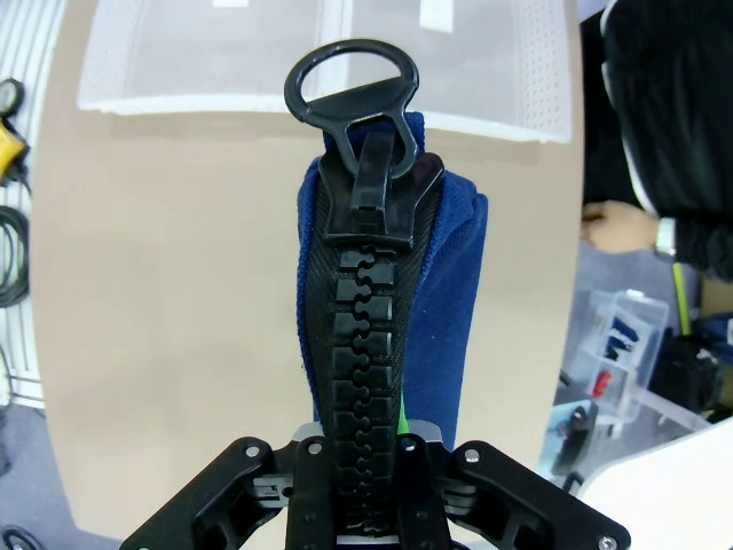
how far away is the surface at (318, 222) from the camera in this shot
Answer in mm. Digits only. 98
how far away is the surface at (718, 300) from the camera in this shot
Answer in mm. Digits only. 1507
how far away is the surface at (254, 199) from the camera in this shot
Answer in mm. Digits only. 367
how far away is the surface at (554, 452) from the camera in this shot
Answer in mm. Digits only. 1044
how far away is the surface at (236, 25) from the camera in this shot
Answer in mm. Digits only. 335
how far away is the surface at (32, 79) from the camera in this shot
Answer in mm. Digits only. 406
